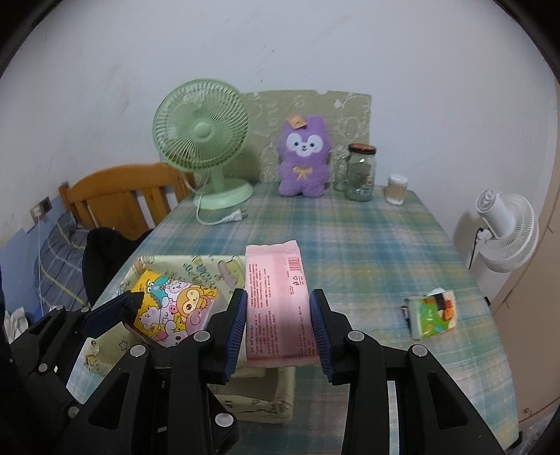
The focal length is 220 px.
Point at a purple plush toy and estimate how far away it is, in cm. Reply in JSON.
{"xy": [305, 158], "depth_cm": 50.3}
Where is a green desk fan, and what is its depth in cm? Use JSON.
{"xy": [203, 140], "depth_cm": 39.0}
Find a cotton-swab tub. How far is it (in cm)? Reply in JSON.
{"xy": [396, 189], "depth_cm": 48.7}
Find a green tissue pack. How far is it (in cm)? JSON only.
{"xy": [432, 317], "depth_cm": 20.9}
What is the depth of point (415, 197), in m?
0.55
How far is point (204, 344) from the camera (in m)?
0.07
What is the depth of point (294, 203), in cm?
52.8
